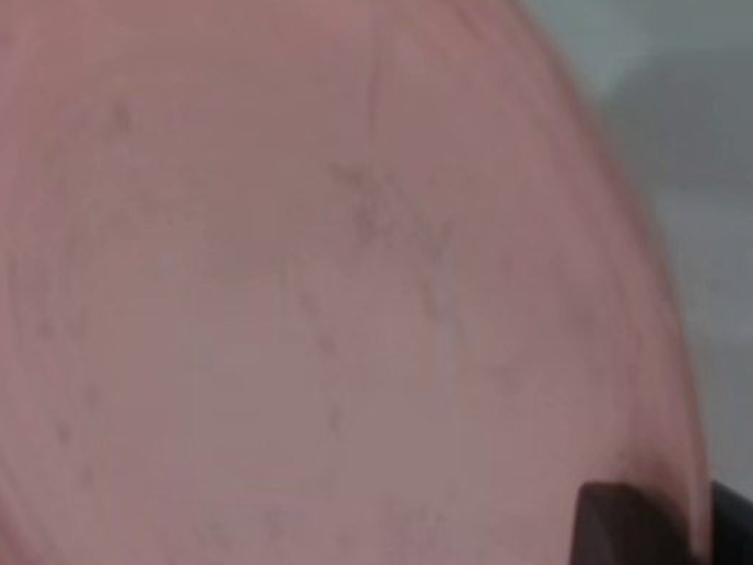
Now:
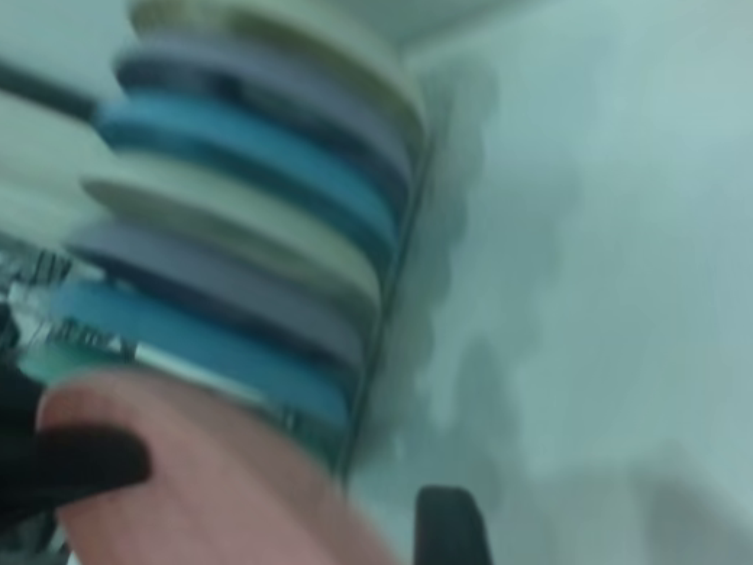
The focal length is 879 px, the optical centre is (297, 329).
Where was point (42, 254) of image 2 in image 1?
out of view
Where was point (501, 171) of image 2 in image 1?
out of view
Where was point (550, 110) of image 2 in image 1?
out of view
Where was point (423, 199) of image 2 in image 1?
out of view
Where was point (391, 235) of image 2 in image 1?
out of view
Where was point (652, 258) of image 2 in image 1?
out of view
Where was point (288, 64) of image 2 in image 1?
out of view
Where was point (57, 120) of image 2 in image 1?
out of view
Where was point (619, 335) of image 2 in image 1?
out of view
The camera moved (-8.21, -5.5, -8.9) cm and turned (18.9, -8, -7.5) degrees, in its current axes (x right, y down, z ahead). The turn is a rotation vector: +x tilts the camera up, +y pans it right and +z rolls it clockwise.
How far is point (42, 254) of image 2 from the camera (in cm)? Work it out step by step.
In image 1: out of view, so can't triangulate
Estimated depth ≈ 213.4 cm
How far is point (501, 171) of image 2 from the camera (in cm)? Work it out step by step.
In image 1: out of view, so can't triangulate
Estimated depth ≈ 50.7 cm
